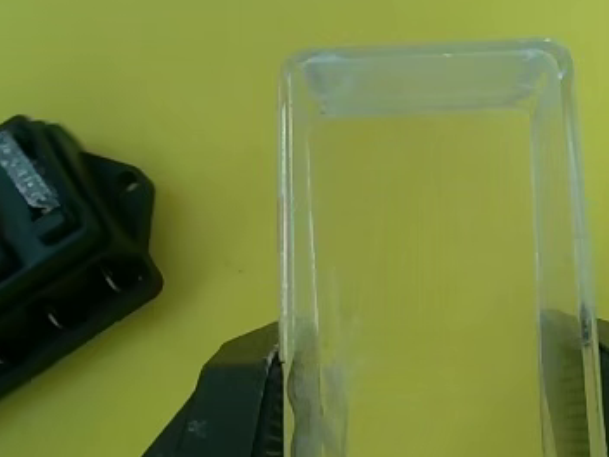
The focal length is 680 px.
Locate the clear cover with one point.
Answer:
(424, 348)

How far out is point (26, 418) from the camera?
14.9cm

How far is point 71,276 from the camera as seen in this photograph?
14.3 centimetres

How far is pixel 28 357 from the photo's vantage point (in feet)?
0.475

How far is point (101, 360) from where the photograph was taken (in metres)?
0.150

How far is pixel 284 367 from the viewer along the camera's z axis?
0.084 meters

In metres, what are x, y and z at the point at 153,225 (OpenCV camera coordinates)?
(-0.034, 0.000, 0.156)

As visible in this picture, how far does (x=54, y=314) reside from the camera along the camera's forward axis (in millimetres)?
145

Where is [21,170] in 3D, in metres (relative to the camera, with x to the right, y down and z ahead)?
(-0.058, -0.012, 0.145)

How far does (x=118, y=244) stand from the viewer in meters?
0.142

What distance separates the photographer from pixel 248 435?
0.068 m
